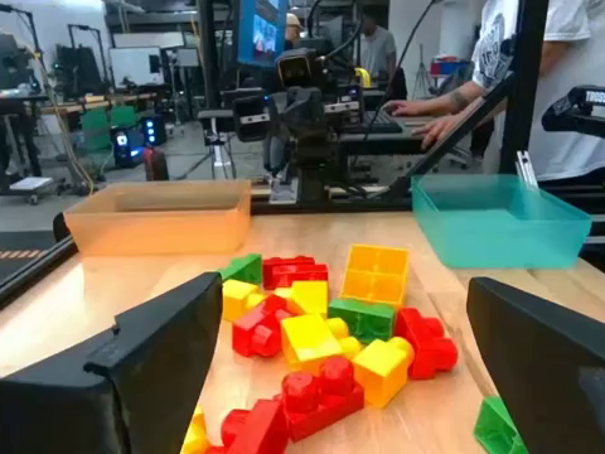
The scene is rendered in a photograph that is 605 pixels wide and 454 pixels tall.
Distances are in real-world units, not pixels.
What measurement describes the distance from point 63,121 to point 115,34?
158.2 centimetres

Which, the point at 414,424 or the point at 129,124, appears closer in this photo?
the point at 414,424

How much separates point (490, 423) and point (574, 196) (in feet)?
1.778

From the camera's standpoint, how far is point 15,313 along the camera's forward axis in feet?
1.507

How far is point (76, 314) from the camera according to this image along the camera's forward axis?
45.4 cm

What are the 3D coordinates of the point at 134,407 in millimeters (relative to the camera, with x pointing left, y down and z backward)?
(27, 29, -66)

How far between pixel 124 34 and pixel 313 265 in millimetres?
5795

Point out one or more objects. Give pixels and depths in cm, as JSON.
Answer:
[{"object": "table", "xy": [431, 328], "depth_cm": 36.6}]

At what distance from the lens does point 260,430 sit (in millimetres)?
254

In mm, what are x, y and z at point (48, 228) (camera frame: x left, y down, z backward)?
(2013, 16, -3242)

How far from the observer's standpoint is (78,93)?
16.082 feet

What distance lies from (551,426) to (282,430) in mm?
232

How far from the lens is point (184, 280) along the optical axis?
525mm

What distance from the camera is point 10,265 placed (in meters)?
2.627

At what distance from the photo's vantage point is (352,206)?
0.757 meters

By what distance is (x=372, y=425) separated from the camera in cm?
29.8

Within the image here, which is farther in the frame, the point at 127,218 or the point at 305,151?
the point at 305,151
